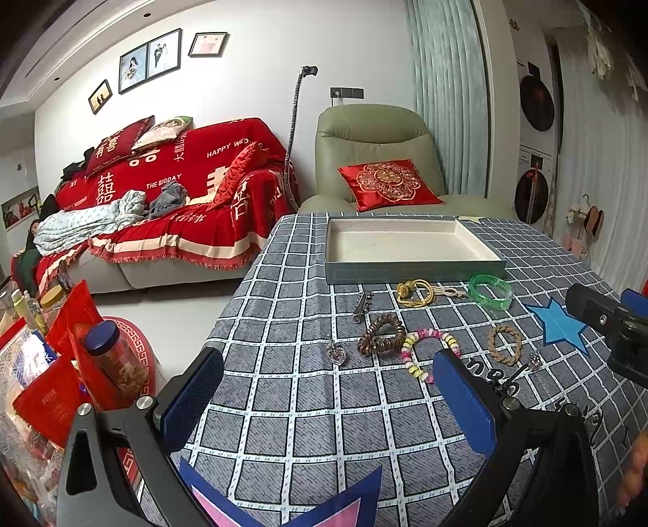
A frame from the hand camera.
Input: Compute the depth of the surface at (x=466, y=241) in camera coordinates. Give it in metres.
Output: 0.458
Input: Compute the depth of the surface at (x=159, y=401) in camera coordinates. Give it in metres.
Output: 0.061
Input: Compute the depth of the surface at (x=218, y=109) in camera coordinates. Give it in metres.
Output: 1.465
Input: Compute the depth of the surface at (x=219, y=159) in camera coordinates. Give it in metres.
Output: 1.416
Input: Compute the depth of the surface at (x=203, y=276) in camera coordinates. Give it in metres.
Output: 1.144
Input: Compute the depth of the surface at (x=188, y=339) in camera coordinates. Give it in metres.
Output: 1.030
Input: distance from camera to the surface at (x=184, y=170), in metres?
Output: 1.394
Input: What distance is there between the surface at (x=159, y=401) and the surface at (x=203, y=276), in metres?
Output: 1.222
